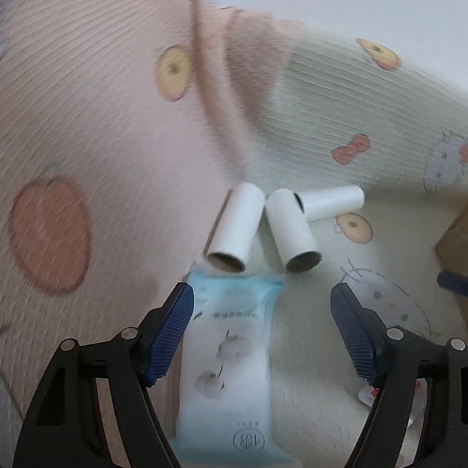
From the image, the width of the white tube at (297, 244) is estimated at 4 centimetres.
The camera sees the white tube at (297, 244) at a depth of 24 centimetres.
